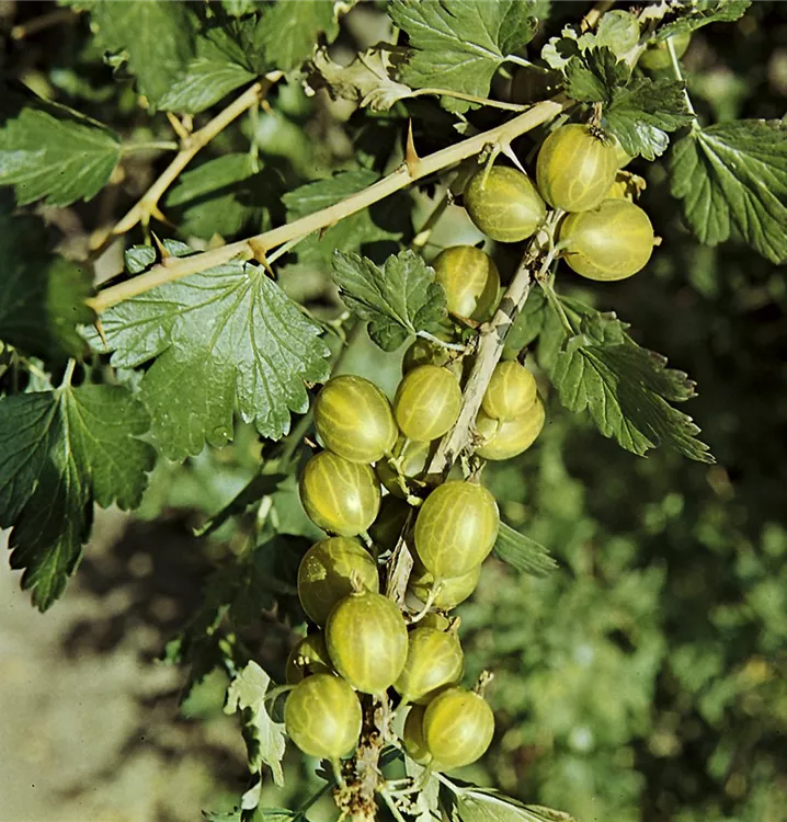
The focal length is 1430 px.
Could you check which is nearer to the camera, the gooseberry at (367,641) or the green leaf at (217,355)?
The gooseberry.
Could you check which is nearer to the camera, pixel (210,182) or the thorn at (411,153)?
The thorn at (411,153).
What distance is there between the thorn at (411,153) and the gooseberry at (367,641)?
102 mm.
